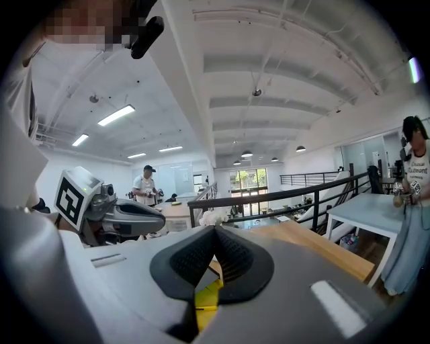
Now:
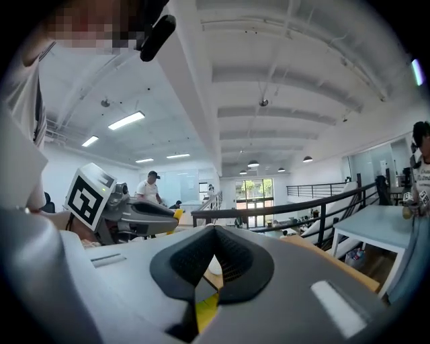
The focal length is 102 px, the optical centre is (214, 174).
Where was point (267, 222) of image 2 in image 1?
[262, 211]
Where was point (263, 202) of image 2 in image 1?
[258, 192]
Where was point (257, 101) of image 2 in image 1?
[250, 91]
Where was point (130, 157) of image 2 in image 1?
[121, 153]
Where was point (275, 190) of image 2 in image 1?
[268, 179]
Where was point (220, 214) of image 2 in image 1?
[215, 204]
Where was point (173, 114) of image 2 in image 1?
[163, 106]
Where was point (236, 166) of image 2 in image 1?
[230, 157]
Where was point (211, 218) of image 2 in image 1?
[208, 207]
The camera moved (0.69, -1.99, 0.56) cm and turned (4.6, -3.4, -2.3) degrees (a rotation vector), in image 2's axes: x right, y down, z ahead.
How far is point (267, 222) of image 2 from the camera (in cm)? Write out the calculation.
Same point in image 1: (262, 211)
Lens distortion: too large to triangulate
Estimated depth ≈ 781.8 cm
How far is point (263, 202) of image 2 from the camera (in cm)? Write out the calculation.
Same point in image 1: (258, 192)
Lens distortion: small
Without the rotation = (258, 192) rotated by (-4.6, 3.4, 2.3) degrees = (265, 203)
Shift in x = 265 − 263 = 2 px, too small to triangulate
Estimated depth ≈ 643.3 cm
